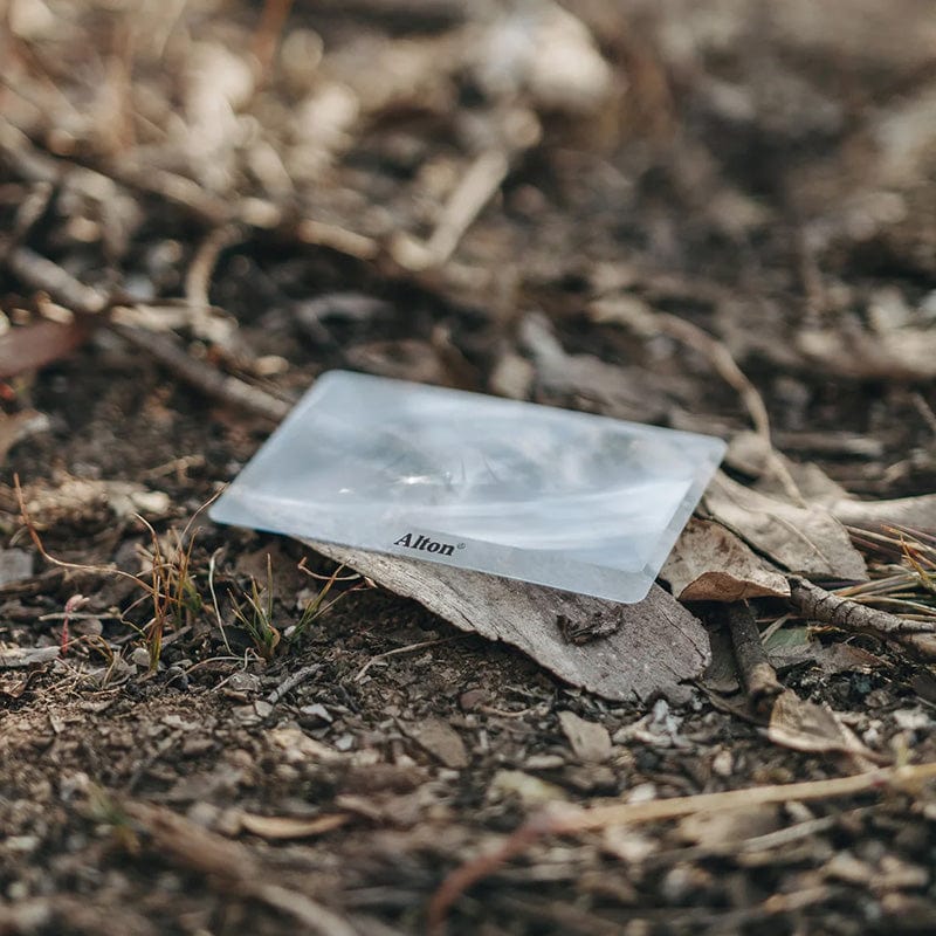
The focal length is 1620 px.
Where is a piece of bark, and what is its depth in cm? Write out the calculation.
Location: (537, 613)
Opposite edges: (309, 543), (702, 669)
Size in pixels = √((702 − 309)² + (669 − 543)²) = 413 px
Physical size ≈ 6.9 cm
Distance from the camera = focal length × physical size ÷ size in pixels = 1620 × 6.9 ÷ 413 = 27.1 cm
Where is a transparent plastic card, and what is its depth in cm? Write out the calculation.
Location: (477, 483)
Opposite edges: (249, 462), (695, 504)
Size in pixels = √((695 − 249)² + (504 − 462)²) = 448 px
Physical size ≈ 8.2 cm
Distance from the camera = focal length × physical size ÷ size in pixels = 1620 × 8.2 ÷ 448 = 29.7 cm
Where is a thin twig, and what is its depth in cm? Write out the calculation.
Location: (208, 263)
Opposite edges: (188, 304), (227, 225)
Size in pixels = √((227 − 188)² + (304 − 225)²) = 88 px
Physical size ≈ 2.1 cm
Distance from the camera = focal length × physical size ÷ size in pixels = 1620 × 2.1 ÷ 88 = 38.7 cm
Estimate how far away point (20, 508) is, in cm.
30.5
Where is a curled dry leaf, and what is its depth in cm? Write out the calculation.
Location: (786, 531)
Opposite edges: (706, 491), (867, 572)
Size in pixels = √((867 − 706)² + (572 − 491)²) = 180 px
Physical size ≈ 3.2 cm
Distance from the camera = focal length × physical size ÷ size in pixels = 1620 × 3.2 ÷ 180 = 28.8 cm
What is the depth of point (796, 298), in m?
0.407
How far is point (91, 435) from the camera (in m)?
0.332
